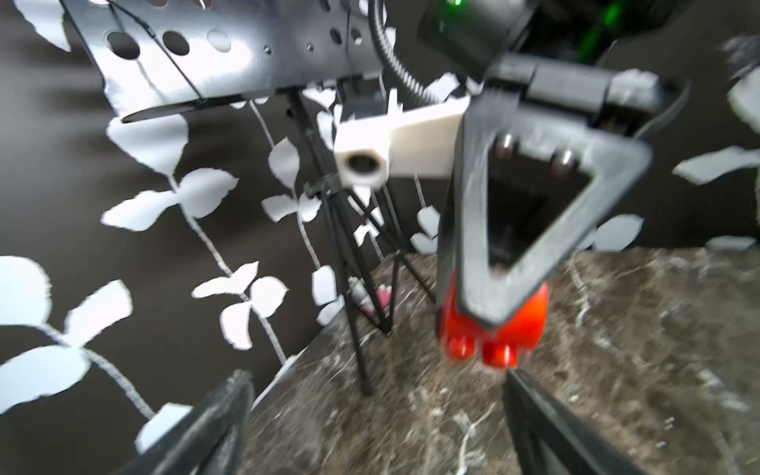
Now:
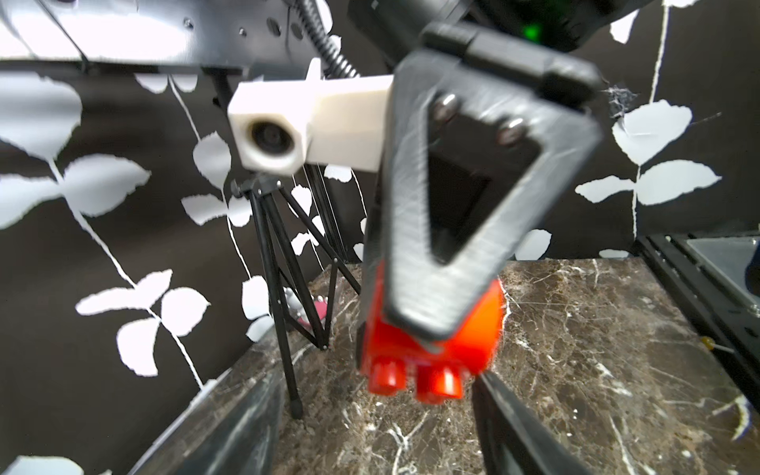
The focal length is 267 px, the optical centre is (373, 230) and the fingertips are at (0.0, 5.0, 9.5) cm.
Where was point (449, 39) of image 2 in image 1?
[511, 81]
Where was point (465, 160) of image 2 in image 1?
[523, 184]
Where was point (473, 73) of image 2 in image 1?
[531, 111]
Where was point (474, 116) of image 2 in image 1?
[530, 155]
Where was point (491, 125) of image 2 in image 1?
[546, 162]
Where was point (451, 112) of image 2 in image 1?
[510, 153]
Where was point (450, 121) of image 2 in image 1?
[509, 159]
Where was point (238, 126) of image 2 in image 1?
[340, 160]
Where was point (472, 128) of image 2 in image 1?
[528, 163]
